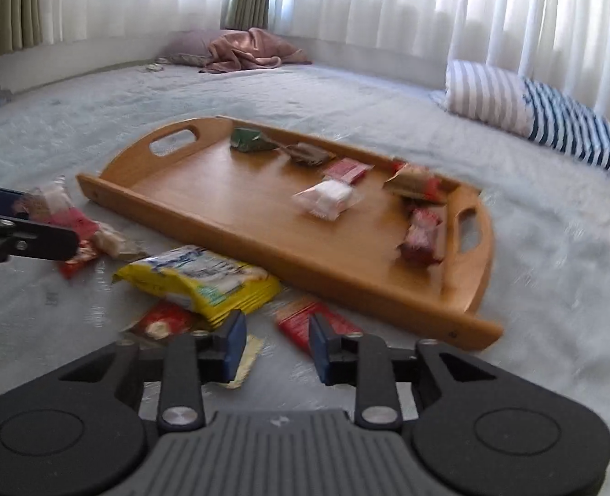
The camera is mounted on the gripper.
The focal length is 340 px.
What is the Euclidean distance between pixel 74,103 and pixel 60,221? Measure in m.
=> 0.634 m.
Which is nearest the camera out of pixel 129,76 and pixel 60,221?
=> Pixel 60,221.
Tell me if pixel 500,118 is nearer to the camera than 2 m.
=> Yes.
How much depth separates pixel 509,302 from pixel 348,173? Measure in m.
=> 0.132 m.
